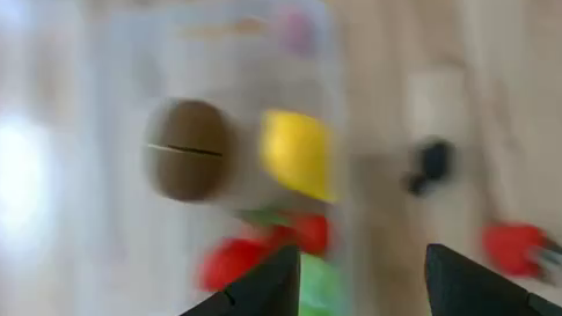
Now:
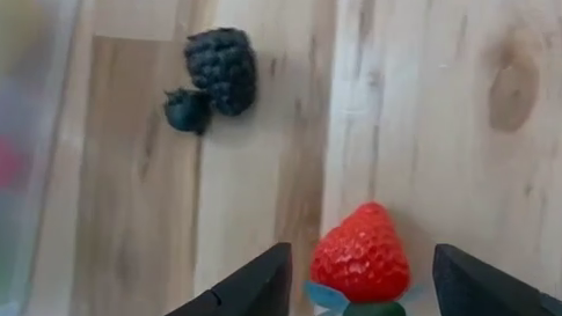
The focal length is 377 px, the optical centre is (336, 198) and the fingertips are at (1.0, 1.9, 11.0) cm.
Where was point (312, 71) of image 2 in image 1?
[477, 145]
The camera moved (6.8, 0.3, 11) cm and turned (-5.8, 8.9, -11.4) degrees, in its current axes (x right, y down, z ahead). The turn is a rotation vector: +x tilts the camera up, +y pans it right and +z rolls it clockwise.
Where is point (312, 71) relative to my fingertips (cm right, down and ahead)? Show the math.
Match in image 1: (477, 145)
Lens distortion: small
Without the rotation = (477, 145) rotated by (5.8, -8.9, 11.4) degrees = (426, 132)
Disparity in x = 426 - 312 = 114 px
Pixels from centre = 426 - 336 = 90 px
Depth = (focal length * move right - pixels from centre * move ahead) / disparity = (377 * 6.8 - 90 * 11) / 114 = (2563.6 - 990) / 114 = 1573.6 / 114 = 13.8 cm
Right of the camera = (x - centre x) * depth / focal length = (312 - 336) * 13.8 / 377 = -0.9 cm
Down from the camera = (y - centre y) * depth / focal length = (71 - 198) * 13.8 / 377 = -4.6 cm
Offset = (right, down, depth) - fingertips = (-0.9, -4.6, 13.8) - (1.0, 1.9, 11.0) = (-1.9, -6.5, 2.8) cm
If I closed now, would that point be between the fingertips? no
